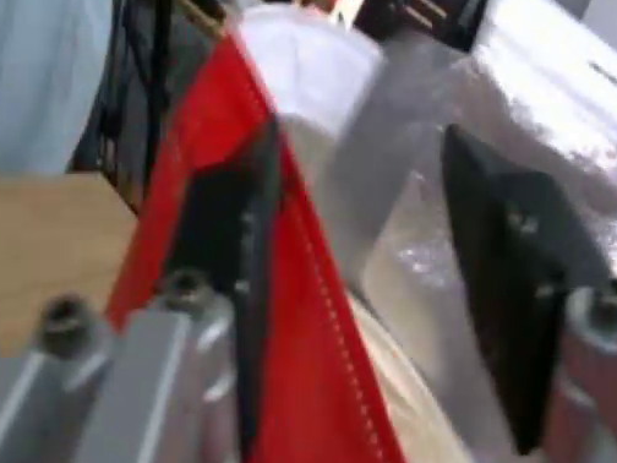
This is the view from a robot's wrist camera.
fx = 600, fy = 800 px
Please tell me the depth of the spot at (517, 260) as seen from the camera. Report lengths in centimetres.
10.5 cm
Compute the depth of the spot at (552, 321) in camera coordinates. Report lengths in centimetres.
9.8 cm
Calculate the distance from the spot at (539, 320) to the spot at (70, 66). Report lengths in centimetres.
82.4 cm
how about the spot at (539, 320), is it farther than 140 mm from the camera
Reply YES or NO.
NO
